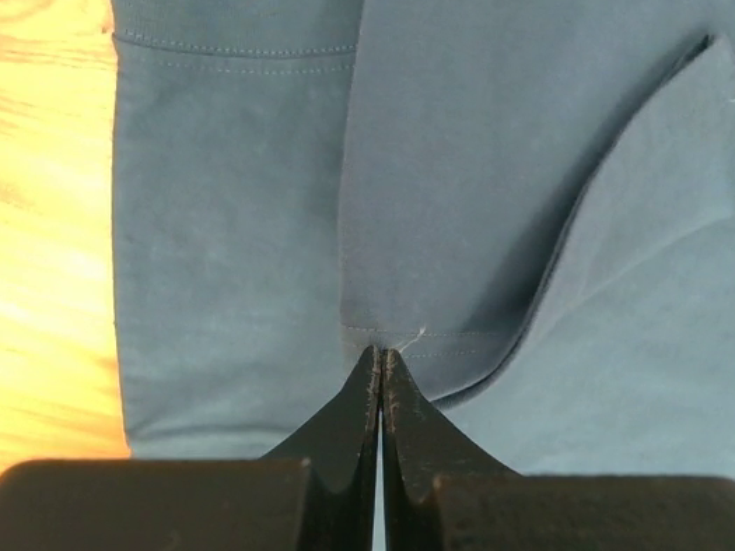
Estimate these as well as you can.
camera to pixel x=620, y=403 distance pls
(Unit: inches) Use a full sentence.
Seen from the camera, pixel x=620, y=403 lies at a depth of 10.2 in.
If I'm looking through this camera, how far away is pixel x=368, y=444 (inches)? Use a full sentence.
From the lens, pixel x=368, y=444 is about 3.3 in away.
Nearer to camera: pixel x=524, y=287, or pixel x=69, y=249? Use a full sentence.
In this photo, of pixel x=524, y=287 and pixel x=69, y=249, the one closer to the camera is pixel x=69, y=249.
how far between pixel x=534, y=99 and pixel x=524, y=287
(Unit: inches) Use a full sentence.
The straight-line distance between pixel x=534, y=99 and pixel x=524, y=287 is 3.0 in.
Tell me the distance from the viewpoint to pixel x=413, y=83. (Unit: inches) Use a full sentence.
From the lens, pixel x=413, y=83 is about 7.5 in away.
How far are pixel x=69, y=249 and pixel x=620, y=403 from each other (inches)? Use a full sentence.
Measured in 3D, the distance from pixel x=69, y=249 to pixel x=620, y=403 is 9.8 in.
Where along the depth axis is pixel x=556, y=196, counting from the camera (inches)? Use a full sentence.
Pixel x=556, y=196 lies at roughly 8.5 in from the camera.
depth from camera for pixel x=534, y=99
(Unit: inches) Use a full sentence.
The camera sees pixel x=534, y=99 at a depth of 7.8 in.
